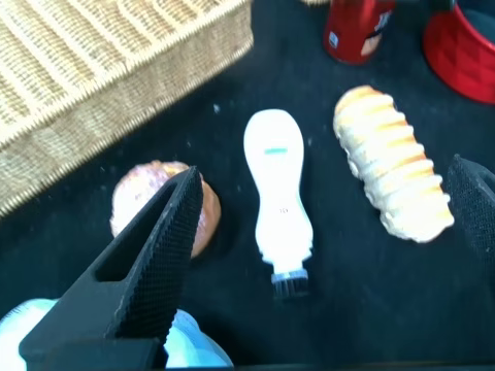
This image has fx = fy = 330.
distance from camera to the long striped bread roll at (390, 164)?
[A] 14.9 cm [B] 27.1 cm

[B]

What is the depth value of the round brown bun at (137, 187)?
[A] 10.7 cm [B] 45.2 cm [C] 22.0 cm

[C]

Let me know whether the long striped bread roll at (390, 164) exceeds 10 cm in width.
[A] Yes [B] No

[B]

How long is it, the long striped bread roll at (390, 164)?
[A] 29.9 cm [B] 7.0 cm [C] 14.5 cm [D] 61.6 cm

[C]

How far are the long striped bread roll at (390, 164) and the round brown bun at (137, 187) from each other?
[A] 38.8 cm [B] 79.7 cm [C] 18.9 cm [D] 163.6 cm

[C]

